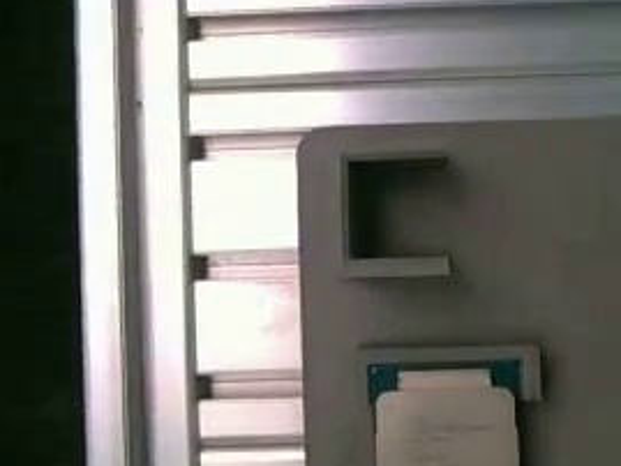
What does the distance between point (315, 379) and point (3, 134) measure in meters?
0.972

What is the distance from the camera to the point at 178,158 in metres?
0.311

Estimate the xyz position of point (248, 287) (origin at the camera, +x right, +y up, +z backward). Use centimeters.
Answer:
(-2.0, -1.8, -31.0)

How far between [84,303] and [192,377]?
1.72 inches

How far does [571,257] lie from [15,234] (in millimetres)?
993

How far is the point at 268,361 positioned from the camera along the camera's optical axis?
0.309 m

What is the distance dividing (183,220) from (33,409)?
93.7cm

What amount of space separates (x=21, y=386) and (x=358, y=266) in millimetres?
1002

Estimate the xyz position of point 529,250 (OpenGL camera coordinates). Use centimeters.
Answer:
(7.1, -0.6, -29.2)

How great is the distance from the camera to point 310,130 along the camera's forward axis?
1.009 feet

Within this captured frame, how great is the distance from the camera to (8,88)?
1.176 meters

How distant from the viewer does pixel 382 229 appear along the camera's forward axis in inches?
11.73

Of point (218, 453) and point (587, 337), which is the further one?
point (218, 453)

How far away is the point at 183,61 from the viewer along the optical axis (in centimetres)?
31.3

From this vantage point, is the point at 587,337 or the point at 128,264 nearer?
the point at 587,337

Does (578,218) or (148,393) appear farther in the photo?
(148,393)

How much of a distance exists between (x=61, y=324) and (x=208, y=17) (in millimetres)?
918

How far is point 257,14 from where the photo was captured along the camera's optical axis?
30.9 cm

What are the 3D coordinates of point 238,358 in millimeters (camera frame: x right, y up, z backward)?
(-23, -42, -310)

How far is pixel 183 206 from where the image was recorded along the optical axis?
31.1 cm

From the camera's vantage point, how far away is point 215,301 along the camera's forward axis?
0.311 meters
